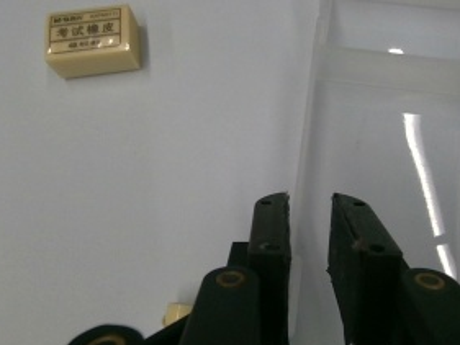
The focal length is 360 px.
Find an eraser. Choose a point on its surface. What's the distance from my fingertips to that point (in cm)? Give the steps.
Where the fingertips would meet: pixel (301, 216), depth ~ 11.2 cm
Eraser: pixel (94, 40), depth ~ 13.5 cm
Forward = object depth - fingertip depth = 13.5 - 11.2 = 2.3 cm
Right of the fingertips ~ -7.7 cm
Down from the fingertips ~ -6.6 cm
Total distance = sqrt(forward**2 + right**2 + down**2) = sqrt(2.3**2 + (-7.7)**2 + (-6.6)**2) = 10.4 cm
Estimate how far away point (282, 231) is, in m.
0.083
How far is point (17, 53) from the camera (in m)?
0.149
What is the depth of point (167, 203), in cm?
13.1
